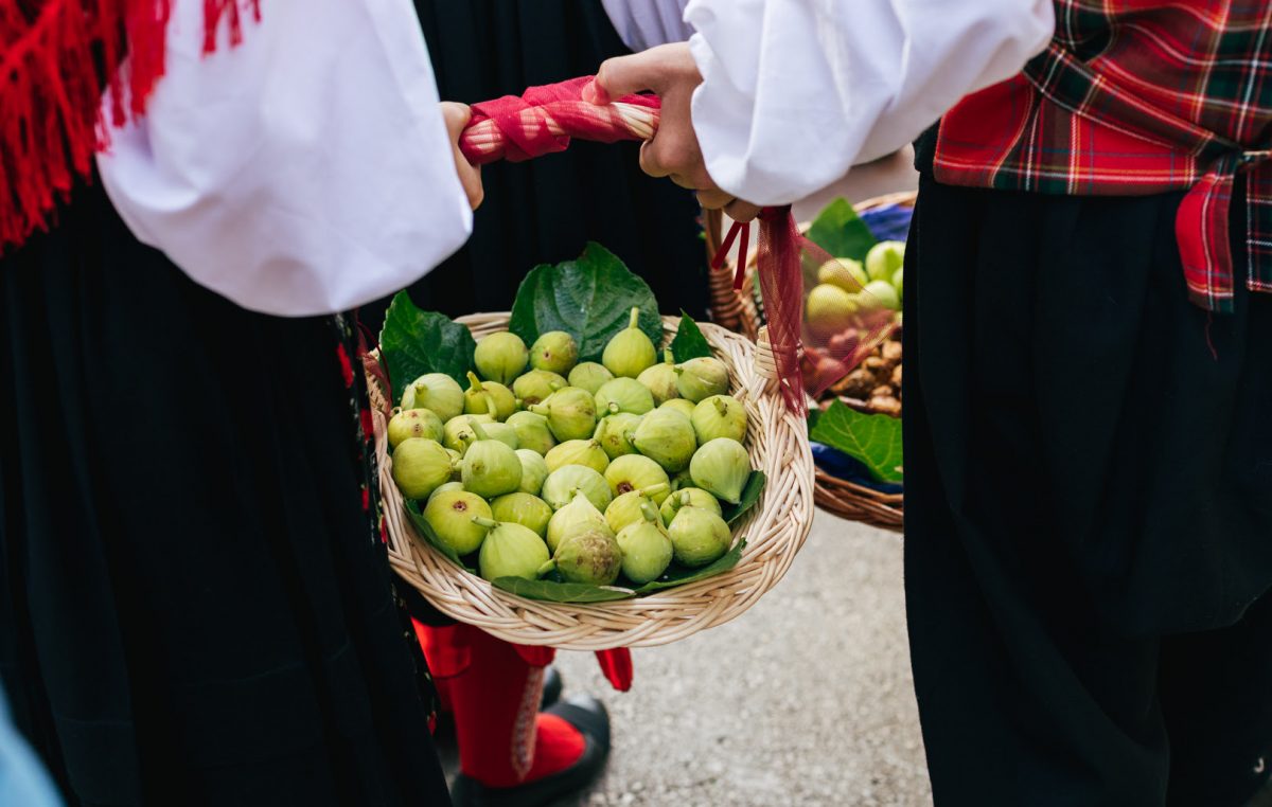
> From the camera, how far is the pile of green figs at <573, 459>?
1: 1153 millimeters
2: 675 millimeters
1
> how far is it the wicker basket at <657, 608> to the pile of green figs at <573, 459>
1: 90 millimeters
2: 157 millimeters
2
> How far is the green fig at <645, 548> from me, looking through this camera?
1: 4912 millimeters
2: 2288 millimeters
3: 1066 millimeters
3
